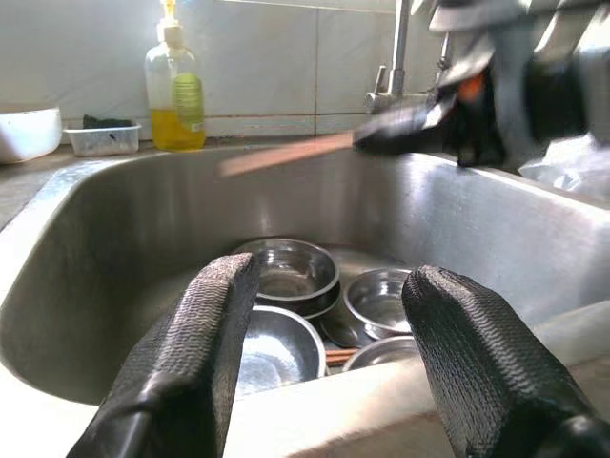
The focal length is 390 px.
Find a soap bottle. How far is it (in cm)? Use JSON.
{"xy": [174, 91], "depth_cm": 49.1}
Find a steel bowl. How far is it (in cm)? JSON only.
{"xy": [299, 272], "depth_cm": 59.0}
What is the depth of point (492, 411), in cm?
6.4
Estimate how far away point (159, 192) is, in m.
0.500
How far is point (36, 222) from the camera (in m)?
0.272
